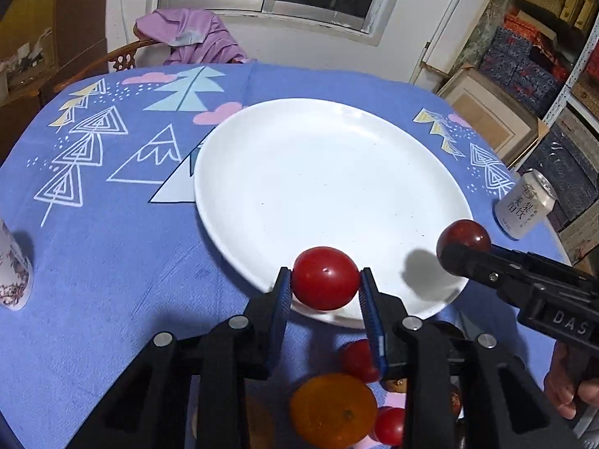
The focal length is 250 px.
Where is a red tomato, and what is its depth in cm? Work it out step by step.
Location: (325, 275)
Edges: (291, 278), (359, 278)
Span in the image = 359 - 291 = 68 px
True span ~ 3.1 cm
Distance = focal length * true span / span in the image = 250 * 3.1 / 68 = 11.4 cm
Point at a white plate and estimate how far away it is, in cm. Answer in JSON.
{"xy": [295, 175], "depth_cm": 23.1}
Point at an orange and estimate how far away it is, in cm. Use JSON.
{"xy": [334, 407], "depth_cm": 9.5}
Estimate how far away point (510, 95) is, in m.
0.935
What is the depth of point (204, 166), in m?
0.171
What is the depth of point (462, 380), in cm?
6.2
